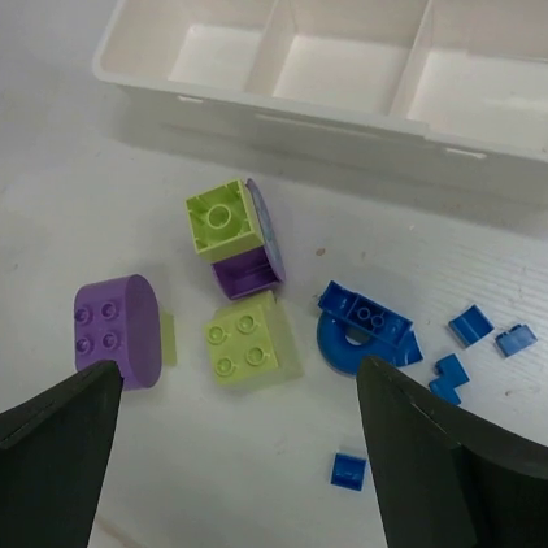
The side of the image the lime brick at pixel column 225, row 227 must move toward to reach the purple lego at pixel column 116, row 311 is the left.
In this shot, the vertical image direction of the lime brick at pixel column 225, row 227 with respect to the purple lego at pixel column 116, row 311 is up.
